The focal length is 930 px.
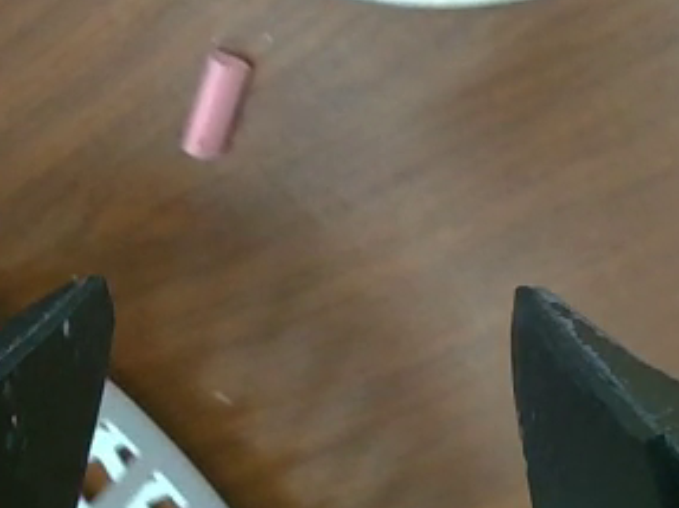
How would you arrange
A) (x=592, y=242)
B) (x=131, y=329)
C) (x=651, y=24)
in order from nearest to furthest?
(x=651, y=24), (x=592, y=242), (x=131, y=329)

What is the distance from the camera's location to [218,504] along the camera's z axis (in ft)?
1.000

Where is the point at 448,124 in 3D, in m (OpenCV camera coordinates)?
(0.031, -0.037, 0.260)

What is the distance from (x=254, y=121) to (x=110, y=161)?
0.051 m

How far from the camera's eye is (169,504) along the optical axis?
30.4 centimetres

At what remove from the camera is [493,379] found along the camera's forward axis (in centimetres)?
28.3

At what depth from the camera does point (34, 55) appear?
28.8 centimetres

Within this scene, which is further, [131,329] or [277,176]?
[131,329]

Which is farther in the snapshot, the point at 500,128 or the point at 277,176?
the point at 277,176

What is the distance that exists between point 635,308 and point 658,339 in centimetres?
1.1

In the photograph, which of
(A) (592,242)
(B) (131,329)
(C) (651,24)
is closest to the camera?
(C) (651,24)

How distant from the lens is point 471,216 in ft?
0.877

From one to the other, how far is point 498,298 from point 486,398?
33 mm

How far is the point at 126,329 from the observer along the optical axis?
31.2 centimetres

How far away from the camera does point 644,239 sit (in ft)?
0.842

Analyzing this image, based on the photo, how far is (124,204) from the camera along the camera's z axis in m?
0.296

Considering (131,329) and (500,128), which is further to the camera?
(131,329)

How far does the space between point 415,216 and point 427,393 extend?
5.7cm

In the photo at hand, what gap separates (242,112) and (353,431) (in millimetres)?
107

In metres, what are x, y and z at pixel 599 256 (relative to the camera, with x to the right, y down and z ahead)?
(0.074, 0.000, 0.261)

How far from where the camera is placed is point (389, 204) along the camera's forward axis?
0.894 ft

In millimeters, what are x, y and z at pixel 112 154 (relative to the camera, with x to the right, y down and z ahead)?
(-72, -32, 292)

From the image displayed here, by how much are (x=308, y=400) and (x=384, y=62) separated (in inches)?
4.40
